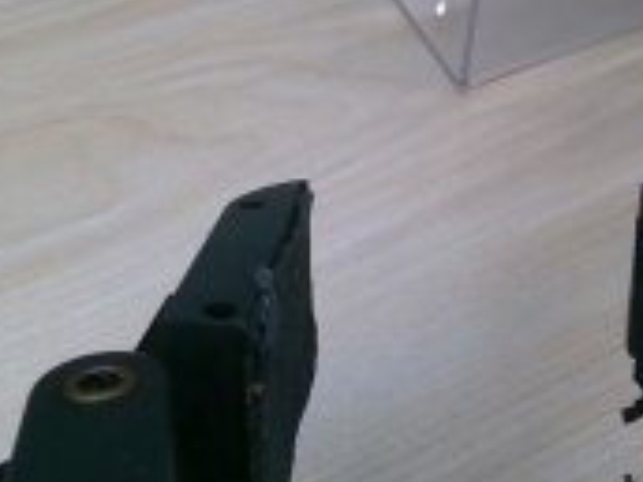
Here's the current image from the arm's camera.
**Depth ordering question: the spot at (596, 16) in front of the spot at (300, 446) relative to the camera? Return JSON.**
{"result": false}

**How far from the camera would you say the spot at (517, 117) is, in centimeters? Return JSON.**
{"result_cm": 19.2}

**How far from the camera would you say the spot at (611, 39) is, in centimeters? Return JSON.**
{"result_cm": 20.4}

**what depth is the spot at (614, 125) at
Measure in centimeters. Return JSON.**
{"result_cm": 19.0}

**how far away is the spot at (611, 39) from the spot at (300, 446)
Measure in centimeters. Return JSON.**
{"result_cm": 13.1}

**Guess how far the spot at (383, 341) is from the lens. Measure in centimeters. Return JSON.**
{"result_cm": 16.3}

